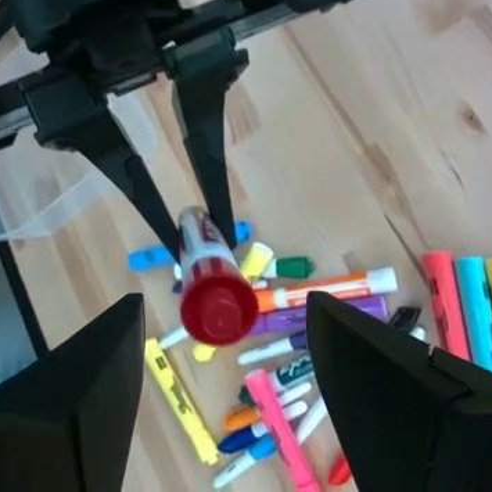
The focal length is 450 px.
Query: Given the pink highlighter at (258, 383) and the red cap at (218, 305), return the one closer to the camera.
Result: the red cap
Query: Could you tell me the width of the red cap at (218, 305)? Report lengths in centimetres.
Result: around 1.8 cm
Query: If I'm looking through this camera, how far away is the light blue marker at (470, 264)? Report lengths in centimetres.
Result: around 30.5 cm
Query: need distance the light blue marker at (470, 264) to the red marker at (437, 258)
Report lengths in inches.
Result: around 0.8 in
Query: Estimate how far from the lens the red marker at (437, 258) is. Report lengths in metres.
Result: around 0.314 m
